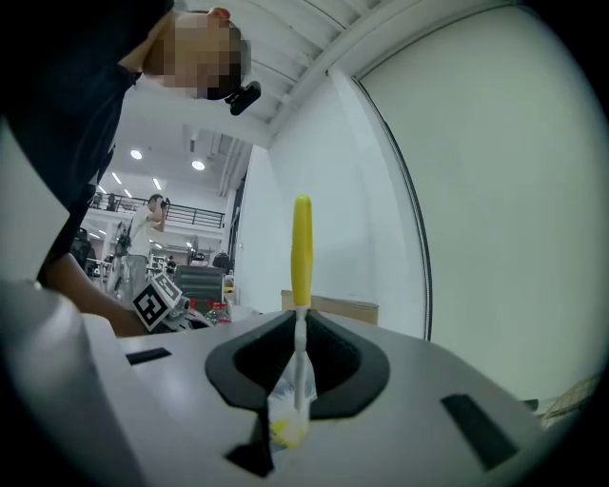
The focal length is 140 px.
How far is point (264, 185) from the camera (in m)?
1.544
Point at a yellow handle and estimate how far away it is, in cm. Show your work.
Pixel: (302, 252)
Endpoints: (301, 195), (301, 306)
Span in the image = 306 - 195 = 111 px
Actual span ~ 8.8 cm
Depth = focal length * actual span / span in the image = 140 * 8.8 / 111 = 11.1 cm
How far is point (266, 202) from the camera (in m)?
1.375
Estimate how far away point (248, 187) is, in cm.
225.2
